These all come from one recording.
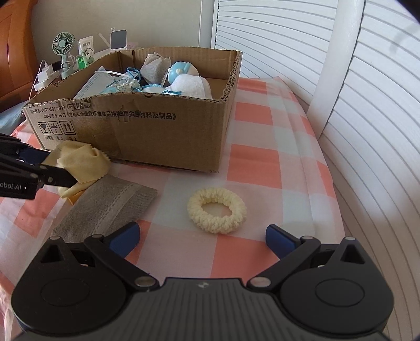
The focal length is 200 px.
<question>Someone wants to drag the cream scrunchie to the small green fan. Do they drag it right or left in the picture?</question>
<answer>left</answer>
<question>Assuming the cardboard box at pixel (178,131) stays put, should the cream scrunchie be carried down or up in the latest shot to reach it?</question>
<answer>up</answer>
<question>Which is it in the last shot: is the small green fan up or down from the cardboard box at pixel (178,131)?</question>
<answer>up</answer>
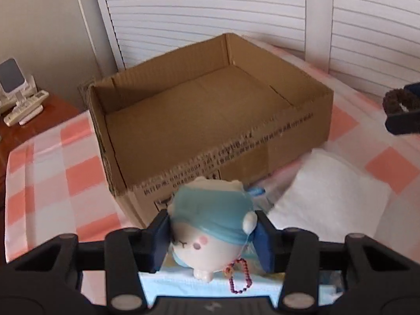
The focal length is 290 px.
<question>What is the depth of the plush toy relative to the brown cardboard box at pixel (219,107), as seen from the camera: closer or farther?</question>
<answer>closer</answer>
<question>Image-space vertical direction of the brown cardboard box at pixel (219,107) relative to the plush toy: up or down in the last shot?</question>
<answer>up</answer>
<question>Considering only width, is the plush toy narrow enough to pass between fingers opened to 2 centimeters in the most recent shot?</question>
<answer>no</answer>
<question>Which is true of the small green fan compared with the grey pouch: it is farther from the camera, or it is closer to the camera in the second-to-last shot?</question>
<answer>farther</answer>
